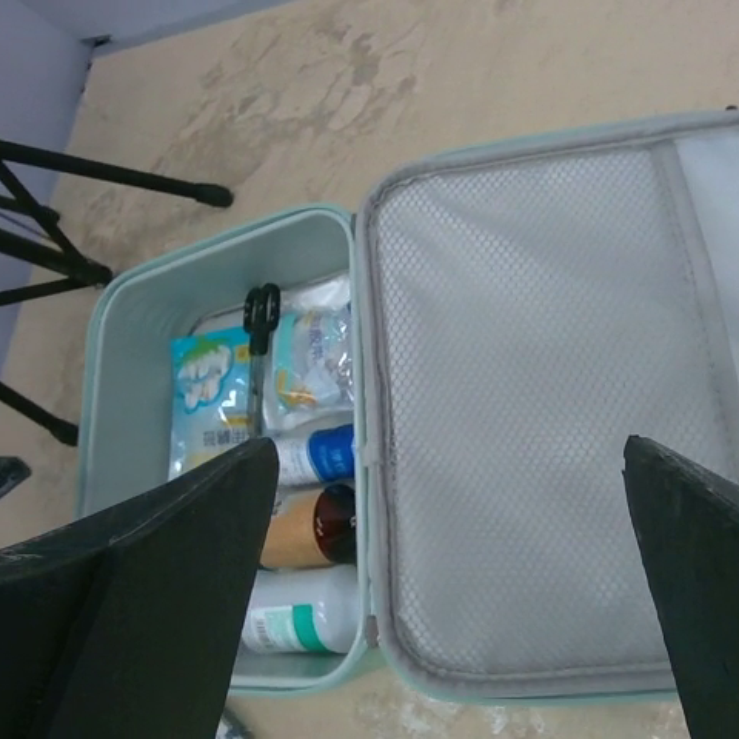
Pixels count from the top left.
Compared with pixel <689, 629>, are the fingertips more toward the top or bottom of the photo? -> top
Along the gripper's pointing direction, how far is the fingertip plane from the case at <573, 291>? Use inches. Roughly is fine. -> 5 in
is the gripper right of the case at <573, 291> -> no
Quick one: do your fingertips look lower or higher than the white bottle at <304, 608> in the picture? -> higher
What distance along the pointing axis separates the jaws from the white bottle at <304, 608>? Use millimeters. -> 30 mm
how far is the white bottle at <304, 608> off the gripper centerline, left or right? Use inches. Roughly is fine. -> left: 3 in
